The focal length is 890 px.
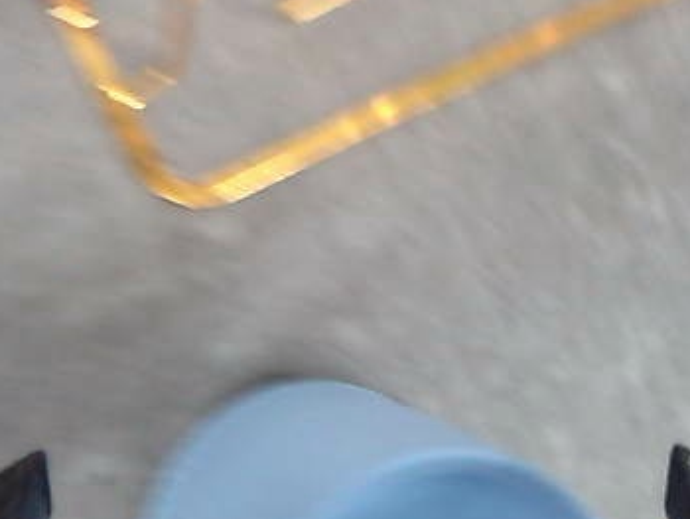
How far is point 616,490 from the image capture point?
0.822 ft

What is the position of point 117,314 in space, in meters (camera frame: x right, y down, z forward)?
(-0.058, 0.014, 0.230)

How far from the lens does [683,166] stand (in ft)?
0.898

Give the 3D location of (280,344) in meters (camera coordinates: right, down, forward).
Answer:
(-0.017, 0.023, 0.237)

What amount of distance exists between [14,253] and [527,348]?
14.0 centimetres

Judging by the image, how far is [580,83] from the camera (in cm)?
27.1

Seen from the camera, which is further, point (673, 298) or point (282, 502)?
point (673, 298)

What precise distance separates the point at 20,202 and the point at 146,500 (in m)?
0.082

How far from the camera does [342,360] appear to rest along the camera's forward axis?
0.240 metres

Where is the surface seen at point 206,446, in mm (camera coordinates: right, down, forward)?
(-34, 46, 221)

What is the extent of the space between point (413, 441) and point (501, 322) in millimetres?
113

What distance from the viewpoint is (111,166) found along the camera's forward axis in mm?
236

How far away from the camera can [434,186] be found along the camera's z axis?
255mm

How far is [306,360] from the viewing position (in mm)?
238

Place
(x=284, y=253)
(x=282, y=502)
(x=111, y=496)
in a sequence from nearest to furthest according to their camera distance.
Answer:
1. (x=282, y=502)
2. (x=111, y=496)
3. (x=284, y=253)

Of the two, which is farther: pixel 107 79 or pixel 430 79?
pixel 430 79

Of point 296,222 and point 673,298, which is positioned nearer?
point 296,222

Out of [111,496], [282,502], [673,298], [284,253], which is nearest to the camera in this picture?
[282,502]

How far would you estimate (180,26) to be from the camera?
247 millimetres

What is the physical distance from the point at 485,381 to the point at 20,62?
151mm

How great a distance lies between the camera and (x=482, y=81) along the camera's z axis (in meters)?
0.264

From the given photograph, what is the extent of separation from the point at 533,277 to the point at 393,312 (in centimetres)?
4.3
